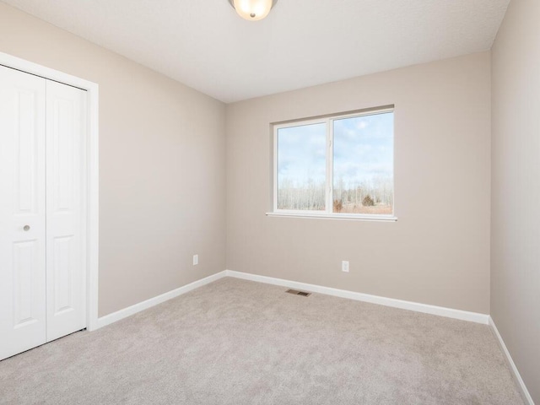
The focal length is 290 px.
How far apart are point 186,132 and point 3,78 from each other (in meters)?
1.70

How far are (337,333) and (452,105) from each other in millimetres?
2401

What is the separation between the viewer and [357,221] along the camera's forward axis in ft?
10.7

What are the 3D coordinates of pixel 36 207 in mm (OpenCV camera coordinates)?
(-1832, 36, 2248)

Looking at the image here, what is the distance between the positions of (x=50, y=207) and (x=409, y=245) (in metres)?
3.33

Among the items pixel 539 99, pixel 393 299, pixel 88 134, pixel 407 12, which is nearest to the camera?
pixel 539 99

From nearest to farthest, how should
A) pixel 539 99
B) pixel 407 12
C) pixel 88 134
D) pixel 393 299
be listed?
pixel 539 99 → pixel 407 12 → pixel 88 134 → pixel 393 299

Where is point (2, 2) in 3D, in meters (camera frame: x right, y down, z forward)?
(-1.87, -1.40, 2.00)

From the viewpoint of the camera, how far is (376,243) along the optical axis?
10.4 feet

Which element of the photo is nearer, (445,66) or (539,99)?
(539,99)

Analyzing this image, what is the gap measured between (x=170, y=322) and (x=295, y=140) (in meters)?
2.61

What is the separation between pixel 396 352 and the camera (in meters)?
2.17

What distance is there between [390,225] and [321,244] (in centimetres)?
84

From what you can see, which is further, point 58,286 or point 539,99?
point 58,286

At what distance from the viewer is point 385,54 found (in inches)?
106

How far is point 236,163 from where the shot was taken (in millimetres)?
4129

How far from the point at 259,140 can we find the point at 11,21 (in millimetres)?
2583

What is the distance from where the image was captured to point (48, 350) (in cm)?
219

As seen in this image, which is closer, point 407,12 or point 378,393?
point 378,393

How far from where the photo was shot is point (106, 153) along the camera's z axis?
264cm

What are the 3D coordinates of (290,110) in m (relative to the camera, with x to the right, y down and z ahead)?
(0.27, -1.18, 3.69)

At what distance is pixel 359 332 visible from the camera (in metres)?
2.51

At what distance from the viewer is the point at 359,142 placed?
11.1ft
